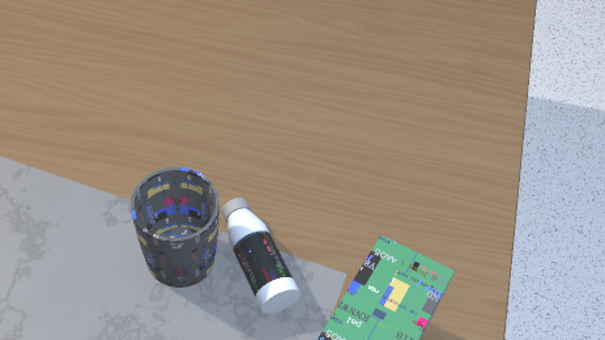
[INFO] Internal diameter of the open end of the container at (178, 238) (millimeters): 79
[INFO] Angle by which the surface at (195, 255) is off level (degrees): 87
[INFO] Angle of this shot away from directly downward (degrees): 37
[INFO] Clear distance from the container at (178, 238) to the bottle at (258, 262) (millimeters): 14
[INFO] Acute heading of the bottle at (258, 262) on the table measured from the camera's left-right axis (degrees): 65
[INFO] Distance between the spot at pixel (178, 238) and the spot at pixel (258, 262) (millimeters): 100
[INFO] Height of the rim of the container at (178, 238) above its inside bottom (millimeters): 97
